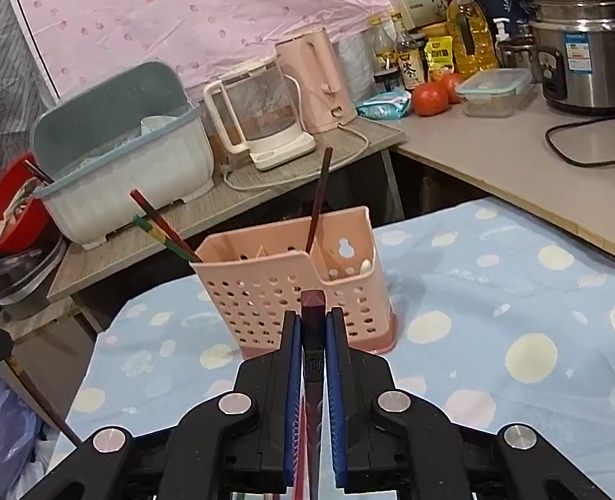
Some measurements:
1. Report the depth value at pixel (341, 175). (in centimetres) Just the number.
99.3
2. What's the range from the camera to pixel (383, 483) in centimetres? Just the number.
6.6
3. What distance is pixel (4, 38) from the camera at in centimetres? Just the number.
72.9
4. Looking at this photo, what's the depth of pixel (417, 105) in centimetres? Just the number.
89.5
